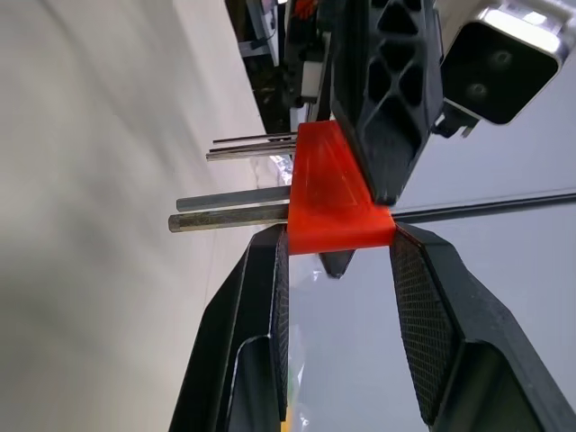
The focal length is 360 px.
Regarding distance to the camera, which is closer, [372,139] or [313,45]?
[372,139]

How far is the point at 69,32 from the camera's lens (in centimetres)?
16.5

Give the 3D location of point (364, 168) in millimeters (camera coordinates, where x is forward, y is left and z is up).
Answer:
(90, -20, 12)

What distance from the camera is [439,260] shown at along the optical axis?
7.1 centimetres

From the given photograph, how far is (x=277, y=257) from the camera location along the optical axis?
76 mm

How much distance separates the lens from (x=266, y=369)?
0.062 meters

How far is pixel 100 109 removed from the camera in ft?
0.594

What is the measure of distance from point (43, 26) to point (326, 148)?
0.134 meters

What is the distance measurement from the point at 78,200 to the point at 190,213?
82 mm

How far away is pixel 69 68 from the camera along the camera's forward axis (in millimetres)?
162

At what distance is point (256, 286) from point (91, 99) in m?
0.156

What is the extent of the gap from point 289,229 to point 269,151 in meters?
0.060

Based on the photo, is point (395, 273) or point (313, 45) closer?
point (395, 273)

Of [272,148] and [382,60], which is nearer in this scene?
[382,60]

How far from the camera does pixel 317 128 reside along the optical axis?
12.6 cm

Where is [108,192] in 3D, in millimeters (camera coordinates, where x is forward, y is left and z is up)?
(178, 88, 12)

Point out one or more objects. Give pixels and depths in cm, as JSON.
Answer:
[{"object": "hex key holder", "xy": [335, 194], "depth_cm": 9.7}]

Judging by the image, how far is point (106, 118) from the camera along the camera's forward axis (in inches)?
7.31
